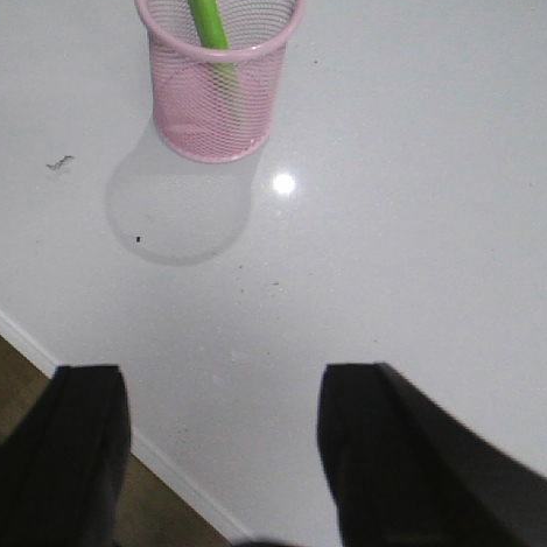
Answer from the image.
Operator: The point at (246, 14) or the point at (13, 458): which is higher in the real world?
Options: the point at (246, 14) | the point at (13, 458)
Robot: the point at (13, 458)
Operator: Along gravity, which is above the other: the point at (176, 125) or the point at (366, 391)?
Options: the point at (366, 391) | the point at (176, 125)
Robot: the point at (366, 391)
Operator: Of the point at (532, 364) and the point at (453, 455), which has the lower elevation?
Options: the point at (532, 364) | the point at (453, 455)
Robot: the point at (532, 364)
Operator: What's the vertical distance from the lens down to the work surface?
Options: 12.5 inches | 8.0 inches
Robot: 12.5 inches
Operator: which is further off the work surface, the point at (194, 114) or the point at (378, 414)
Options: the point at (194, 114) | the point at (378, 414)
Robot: the point at (378, 414)
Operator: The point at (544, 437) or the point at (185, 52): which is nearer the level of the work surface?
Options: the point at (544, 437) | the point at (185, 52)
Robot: the point at (544, 437)
